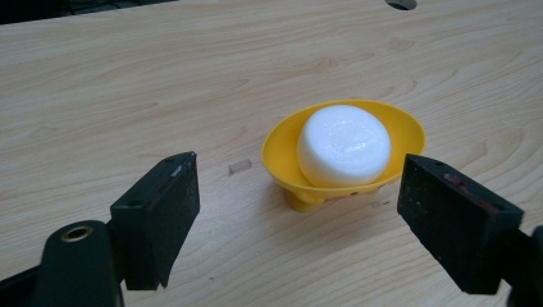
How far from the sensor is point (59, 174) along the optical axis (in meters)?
0.231

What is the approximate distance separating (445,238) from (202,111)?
24.1 cm

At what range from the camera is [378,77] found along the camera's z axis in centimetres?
32.2

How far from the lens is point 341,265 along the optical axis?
0.209 m

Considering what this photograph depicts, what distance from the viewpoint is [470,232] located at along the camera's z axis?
0.068 meters

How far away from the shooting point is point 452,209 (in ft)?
0.241

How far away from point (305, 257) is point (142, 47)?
289 millimetres

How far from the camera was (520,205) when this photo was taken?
24.6 centimetres

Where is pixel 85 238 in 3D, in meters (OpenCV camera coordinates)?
(-0.041, 0.019, 0.061)

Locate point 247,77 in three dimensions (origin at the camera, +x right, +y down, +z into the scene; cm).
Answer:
(-2.6, -8.5, 30.7)

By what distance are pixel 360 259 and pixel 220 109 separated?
0.610ft

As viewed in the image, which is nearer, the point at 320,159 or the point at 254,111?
the point at 320,159

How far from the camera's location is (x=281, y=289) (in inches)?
7.76

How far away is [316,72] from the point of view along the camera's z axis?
1.047ft

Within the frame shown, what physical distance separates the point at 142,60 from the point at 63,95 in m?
0.086

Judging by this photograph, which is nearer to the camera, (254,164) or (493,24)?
(254,164)

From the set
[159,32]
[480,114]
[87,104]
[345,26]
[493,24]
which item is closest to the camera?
[87,104]

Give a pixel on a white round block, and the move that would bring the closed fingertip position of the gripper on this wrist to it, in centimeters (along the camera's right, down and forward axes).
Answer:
(345, 143), offset (4.1, -1.4, 7.8)
